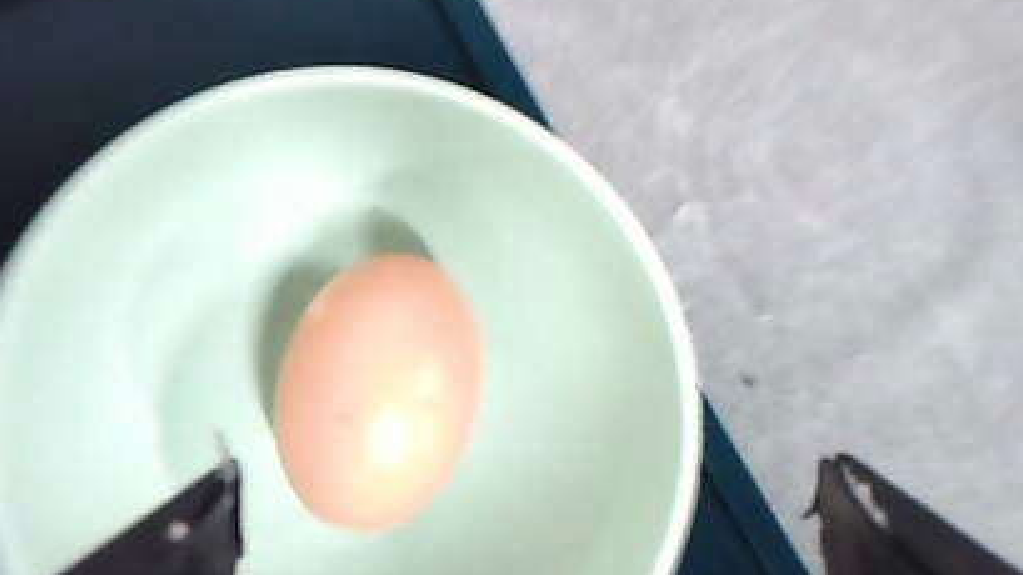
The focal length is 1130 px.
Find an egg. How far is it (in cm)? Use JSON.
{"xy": [376, 391], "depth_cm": 25.5}
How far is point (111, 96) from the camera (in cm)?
27.1
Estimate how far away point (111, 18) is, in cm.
27.5
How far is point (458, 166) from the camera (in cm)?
24.6
